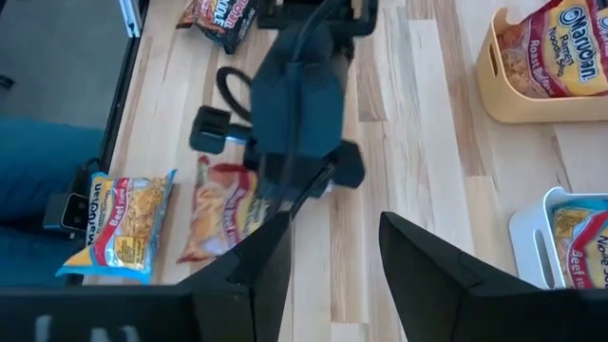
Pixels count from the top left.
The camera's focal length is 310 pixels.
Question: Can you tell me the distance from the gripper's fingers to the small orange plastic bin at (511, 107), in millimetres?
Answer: 371 millimetres from the fingertips.

